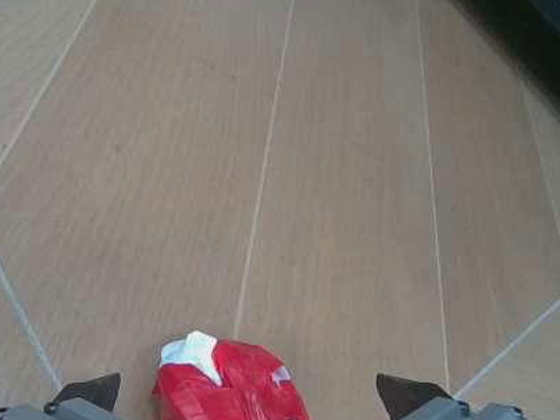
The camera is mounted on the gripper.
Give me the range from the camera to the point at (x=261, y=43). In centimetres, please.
43.6 centimetres.
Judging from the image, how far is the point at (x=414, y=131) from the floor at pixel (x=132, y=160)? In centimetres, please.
25.9 centimetres.
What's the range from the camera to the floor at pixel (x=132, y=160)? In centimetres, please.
30.8 centimetres.
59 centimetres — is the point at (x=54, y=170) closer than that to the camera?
Yes.
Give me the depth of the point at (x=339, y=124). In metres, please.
0.427 metres.
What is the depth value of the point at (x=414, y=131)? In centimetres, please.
47.5 centimetres.
